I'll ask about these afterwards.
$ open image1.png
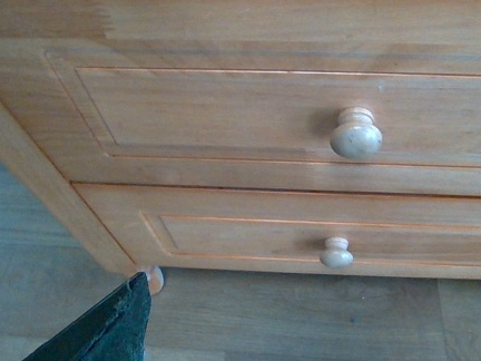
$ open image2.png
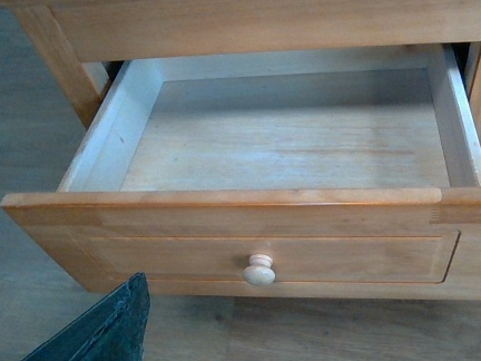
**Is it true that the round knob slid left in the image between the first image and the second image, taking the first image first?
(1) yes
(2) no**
(1)

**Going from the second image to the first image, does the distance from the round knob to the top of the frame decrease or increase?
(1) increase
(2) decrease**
(2)

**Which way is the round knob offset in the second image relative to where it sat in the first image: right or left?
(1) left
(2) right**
(1)

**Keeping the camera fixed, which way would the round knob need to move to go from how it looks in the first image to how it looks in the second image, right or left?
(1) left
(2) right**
(1)

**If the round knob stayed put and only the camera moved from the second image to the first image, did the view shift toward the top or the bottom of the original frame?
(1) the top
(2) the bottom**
(2)

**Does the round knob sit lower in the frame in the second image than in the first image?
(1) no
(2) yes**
(2)

